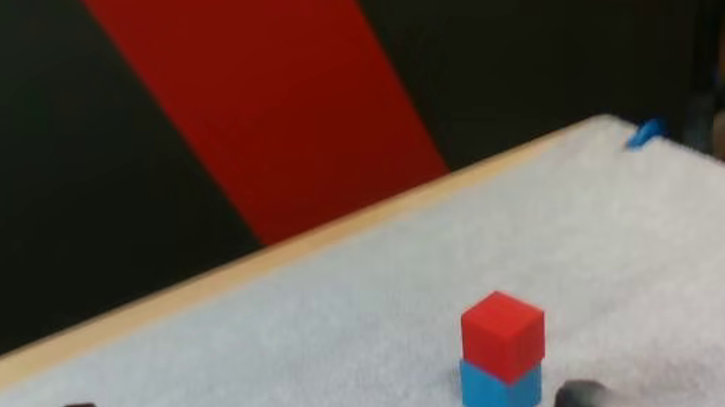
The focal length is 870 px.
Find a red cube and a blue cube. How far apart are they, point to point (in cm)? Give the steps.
Red cube: at (504, 334), depth ~ 53.0 cm
Blue cube: at (501, 392), depth ~ 55.5 cm
Difference across the image ~ 4.0 cm
Depth difference = 55.5 - 53.0 = 2.5 cm
Total distance = sqrt(difference across the image**2 + depth difference**2) = sqrt(4.0**2 + 2.5**2) = 4.7 cm
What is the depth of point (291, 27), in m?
1.06
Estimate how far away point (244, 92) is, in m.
1.06
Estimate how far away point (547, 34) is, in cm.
124.6
